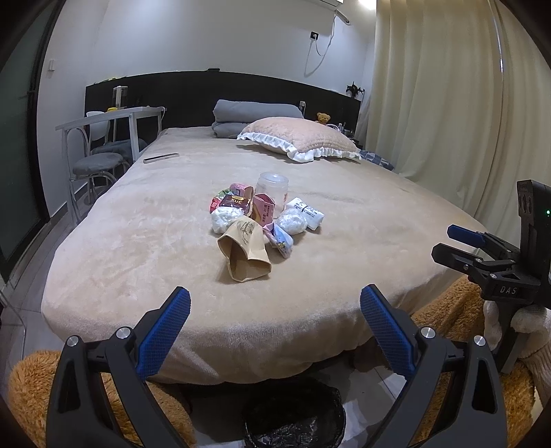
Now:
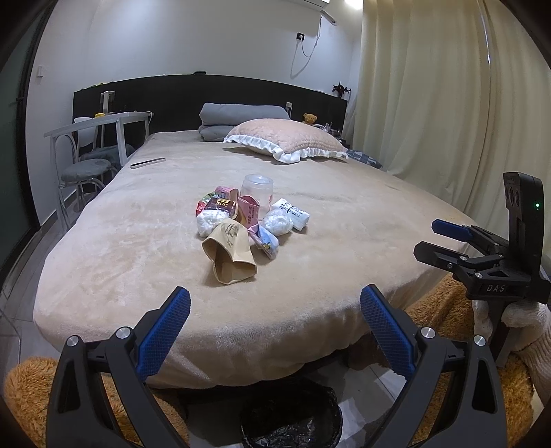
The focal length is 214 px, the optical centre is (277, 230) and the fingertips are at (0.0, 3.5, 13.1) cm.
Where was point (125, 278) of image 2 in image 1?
[137, 273]
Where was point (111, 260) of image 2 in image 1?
[122, 254]
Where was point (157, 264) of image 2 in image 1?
[170, 259]
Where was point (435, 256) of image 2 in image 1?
[453, 258]
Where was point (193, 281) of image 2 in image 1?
[207, 277]
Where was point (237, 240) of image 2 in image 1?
[252, 238]
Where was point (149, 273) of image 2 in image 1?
[162, 268]
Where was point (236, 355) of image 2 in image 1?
[247, 352]
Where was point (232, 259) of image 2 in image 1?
[247, 256]
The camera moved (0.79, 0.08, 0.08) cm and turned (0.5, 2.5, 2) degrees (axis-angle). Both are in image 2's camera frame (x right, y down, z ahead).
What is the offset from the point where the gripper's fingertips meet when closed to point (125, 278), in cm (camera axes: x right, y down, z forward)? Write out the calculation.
Same point in image 1: (137, 273)
Lens distortion: too large to triangulate
Depth ~ 22.5 cm
Right of the camera ~ -20.0 cm
Down from the camera ~ 6.4 cm
From the fingertips = (right, down, depth) - fingertips = (-20.0, 6.4, 22.5) - (0.0, 3.5, 13.1) = (-20.0, 2.9, 9.4) cm
Would closing now pinch that exact spot? no
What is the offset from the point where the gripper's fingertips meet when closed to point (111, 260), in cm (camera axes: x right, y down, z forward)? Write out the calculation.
Same point in image 1: (122, 254)
Lens distortion: too large to triangulate
Depth ~ 24.3 cm
Right of the camera ~ -24.6 cm
Down from the camera ~ 4.4 cm
From the fingertips = (right, down, depth) - fingertips = (-24.6, 4.4, 24.3) - (0.0, 3.5, 13.1) = (-24.6, 0.9, 11.2) cm
Would closing now pinch that exact spot? no
